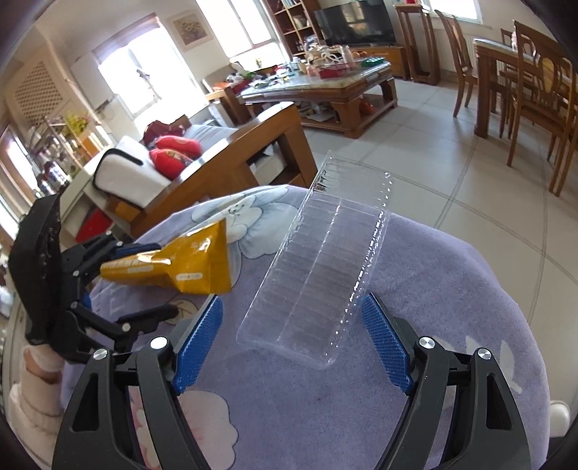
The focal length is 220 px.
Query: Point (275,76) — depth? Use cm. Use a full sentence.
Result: Point (275,76) lies at roughly 178 cm from the camera.
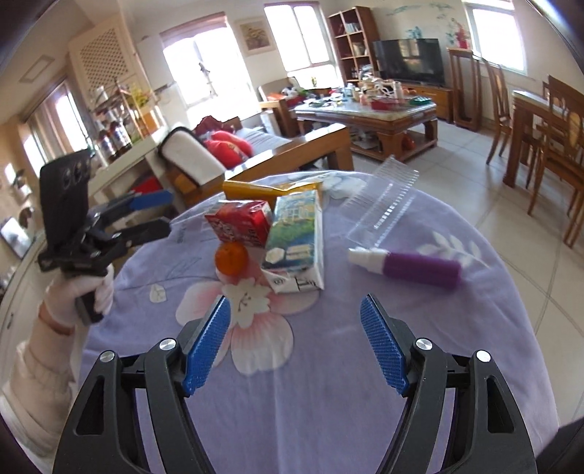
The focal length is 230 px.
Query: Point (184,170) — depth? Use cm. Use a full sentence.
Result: Point (184,170) lies at roughly 86 cm from the camera.
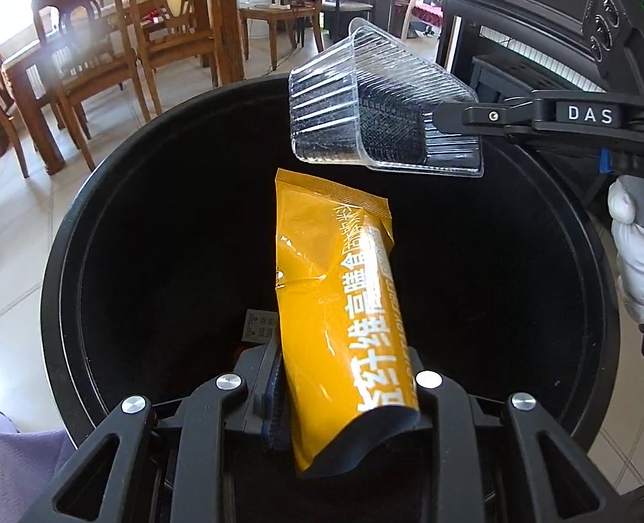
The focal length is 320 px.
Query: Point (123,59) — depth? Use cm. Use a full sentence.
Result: Point (123,59) lies at roughly 110 cm from the camera.
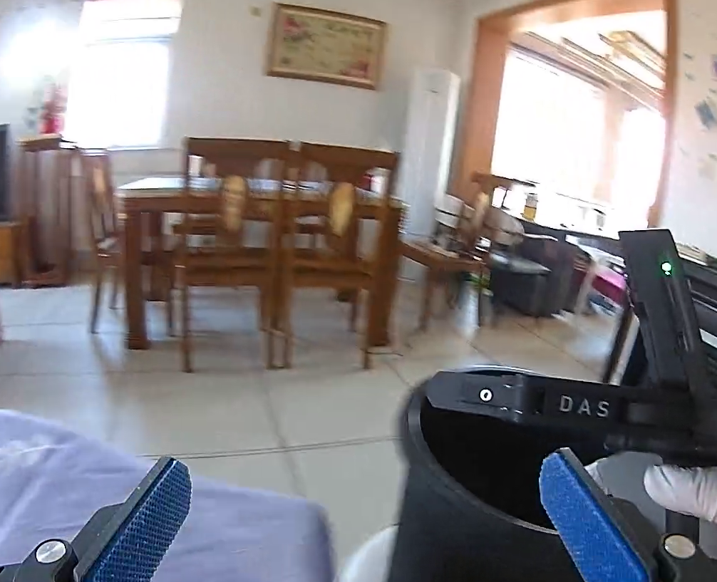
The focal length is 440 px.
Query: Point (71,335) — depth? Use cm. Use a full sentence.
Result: Point (71,335) lies at roughly 197 cm from the camera.
